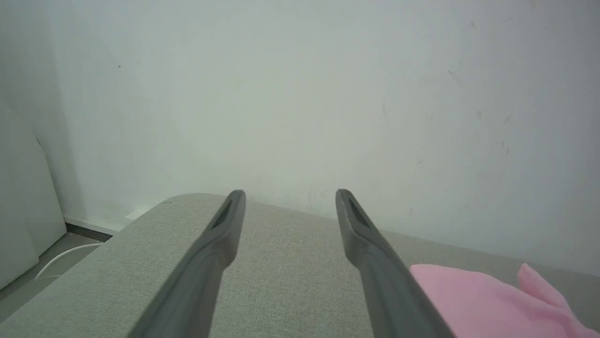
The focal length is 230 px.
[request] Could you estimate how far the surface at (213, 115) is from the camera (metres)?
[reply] about 0.569 metres
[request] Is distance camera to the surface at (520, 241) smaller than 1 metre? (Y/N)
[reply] Y
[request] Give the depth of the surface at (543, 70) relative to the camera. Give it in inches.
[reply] about 17.5 inches
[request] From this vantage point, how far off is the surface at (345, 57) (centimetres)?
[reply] about 48.8 centimetres
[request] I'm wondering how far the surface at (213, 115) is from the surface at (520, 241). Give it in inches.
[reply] about 33.4 inches
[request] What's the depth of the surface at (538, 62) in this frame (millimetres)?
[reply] about 441 millimetres
